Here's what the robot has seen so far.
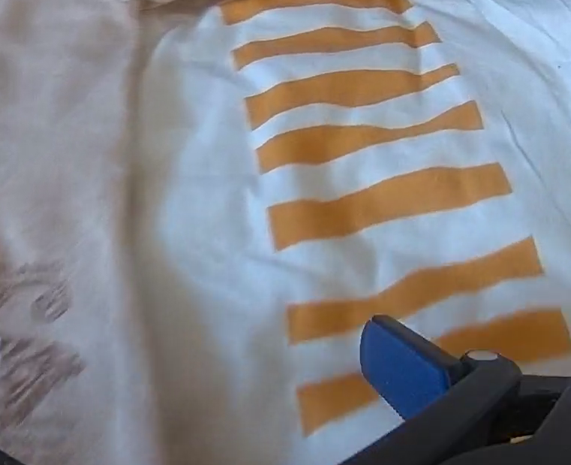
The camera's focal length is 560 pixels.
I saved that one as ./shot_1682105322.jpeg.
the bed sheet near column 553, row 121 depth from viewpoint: 226 millimetres
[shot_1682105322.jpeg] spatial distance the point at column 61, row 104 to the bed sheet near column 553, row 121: 215 millimetres
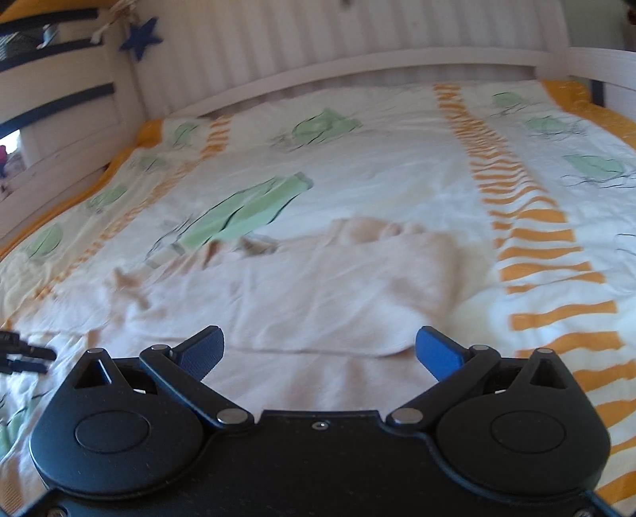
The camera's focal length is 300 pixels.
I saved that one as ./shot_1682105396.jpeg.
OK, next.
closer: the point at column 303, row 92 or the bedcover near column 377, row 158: The bedcover near column 377, row 158
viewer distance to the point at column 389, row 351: 183 millimetres
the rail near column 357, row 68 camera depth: 940 millimetres
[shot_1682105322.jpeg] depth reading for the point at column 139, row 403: 169 millimetres
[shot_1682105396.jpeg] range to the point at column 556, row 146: 439 millimetres
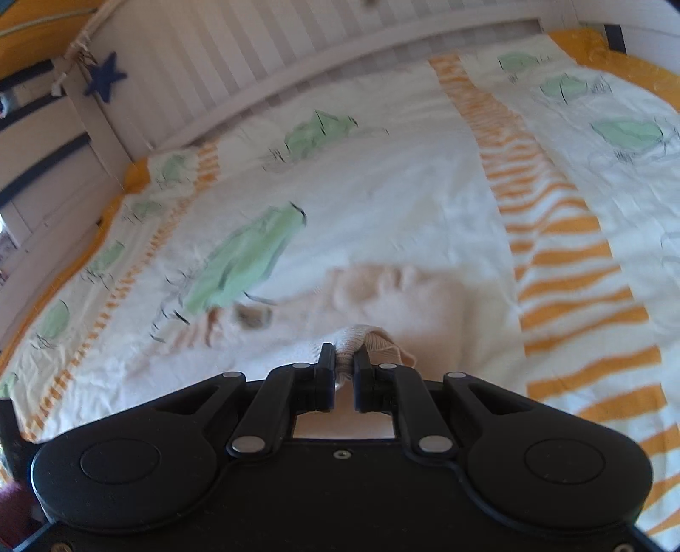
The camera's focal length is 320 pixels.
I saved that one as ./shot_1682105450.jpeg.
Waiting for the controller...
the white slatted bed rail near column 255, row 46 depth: 891 millimetres
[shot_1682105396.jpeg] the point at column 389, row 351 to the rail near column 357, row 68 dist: 1091 millimetres
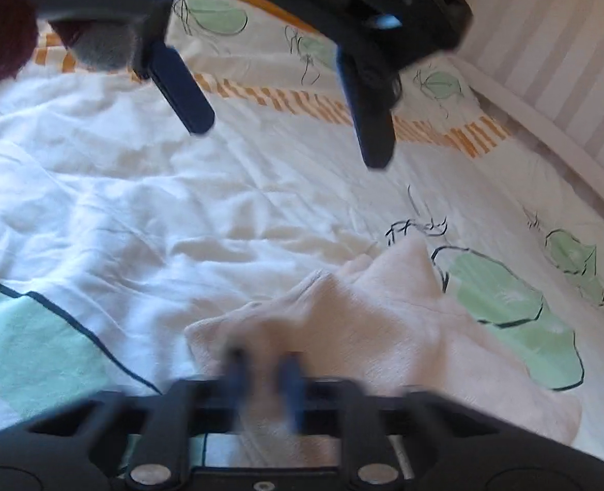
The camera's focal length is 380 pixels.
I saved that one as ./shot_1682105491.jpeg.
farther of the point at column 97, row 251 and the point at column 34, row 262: The point at column 97, row 251
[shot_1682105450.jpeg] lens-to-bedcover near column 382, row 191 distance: 429 millimetres
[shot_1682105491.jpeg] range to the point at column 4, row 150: 191 millimetres
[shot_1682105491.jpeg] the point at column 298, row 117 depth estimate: 527 millimetres
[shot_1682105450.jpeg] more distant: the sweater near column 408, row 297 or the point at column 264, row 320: The point at column 264, row 320
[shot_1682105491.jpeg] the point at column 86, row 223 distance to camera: 192 millimetres
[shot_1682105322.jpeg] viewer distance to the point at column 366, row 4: 253 millimetres
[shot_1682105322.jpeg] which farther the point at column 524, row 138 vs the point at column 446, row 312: The point at column 524, row 138
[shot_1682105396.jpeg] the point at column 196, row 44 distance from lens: 985 millimetres
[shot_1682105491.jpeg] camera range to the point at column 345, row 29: 94 millimetres
